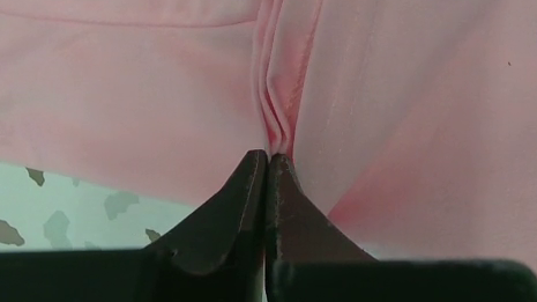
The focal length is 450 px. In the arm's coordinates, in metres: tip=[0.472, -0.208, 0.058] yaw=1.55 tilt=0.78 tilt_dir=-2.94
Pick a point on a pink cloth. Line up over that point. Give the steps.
Pink cloth: at (275, 96)
Where the gripper would land: (282, 149)
Error right in the picture ~ -0.003 m
Error up in the picture ~ 0.020 m
Picture right, in the arm's axes = (cos(yaw), sin(yaw)) = (cos(1.55), sin(1.55)) = (0.021, 1.000)
Picture up, in the arm's axes = (-sin(yaw), cos(yaw)) = (-1.000, 0.021)
Move = error right * picture right + error up * picture up = -0.003 * (0.021, 1.000) + 0.020 * (-1.000, 0.021) = (-0.020, -0.003) m
New position = tip + move = (0.472, -0.208) + (-0.020, -0.003) = (0.452, -0.211) m
Length of the move = sqrt((-0.020)**2 + (-0.003)**2) = 0.02022 m
Lined up already (within 0.02 m)? 0.02022 >= 0.02, so no
